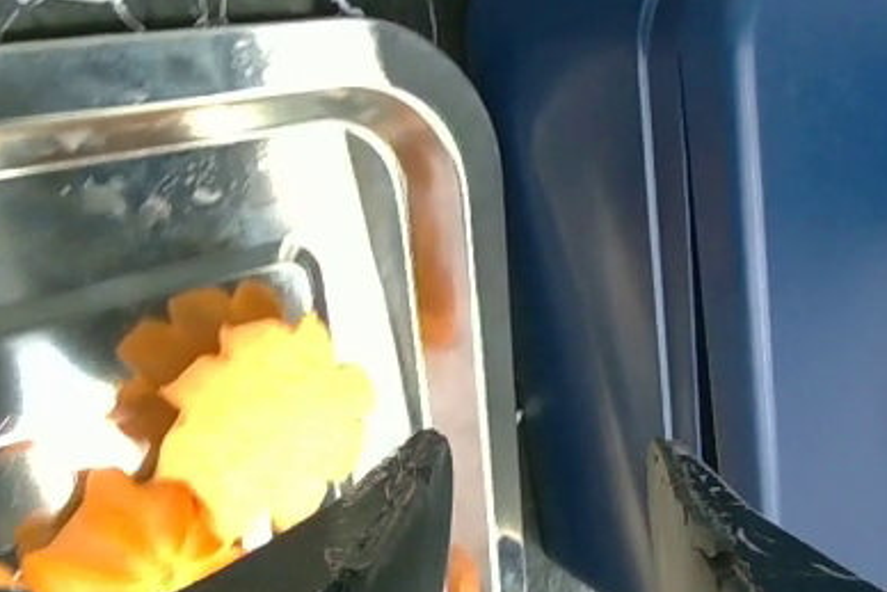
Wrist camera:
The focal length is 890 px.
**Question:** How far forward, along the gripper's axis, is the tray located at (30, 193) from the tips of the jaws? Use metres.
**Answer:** 0.03 metres

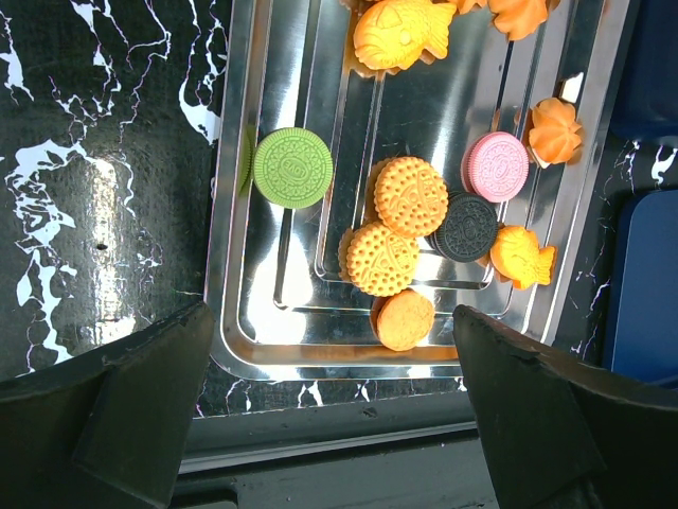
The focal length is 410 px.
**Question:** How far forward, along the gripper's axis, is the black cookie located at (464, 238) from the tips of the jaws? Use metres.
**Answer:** 0.10 metres

